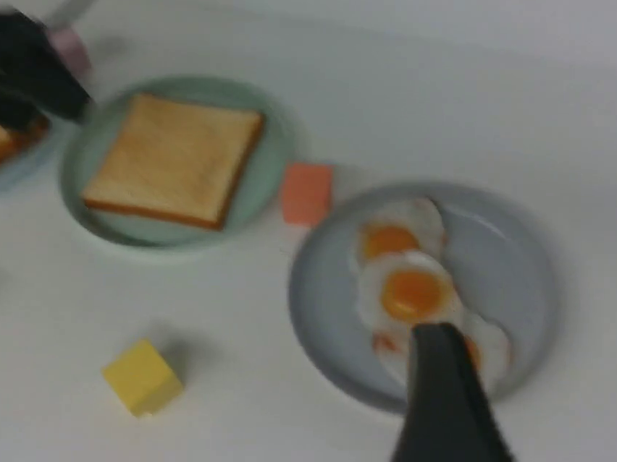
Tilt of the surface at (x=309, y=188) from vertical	86°
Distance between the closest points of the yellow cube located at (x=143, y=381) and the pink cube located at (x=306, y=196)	14.0cm
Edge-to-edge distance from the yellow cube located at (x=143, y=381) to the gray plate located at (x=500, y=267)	8.4cm
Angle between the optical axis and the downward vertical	33°
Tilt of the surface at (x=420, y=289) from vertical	84°
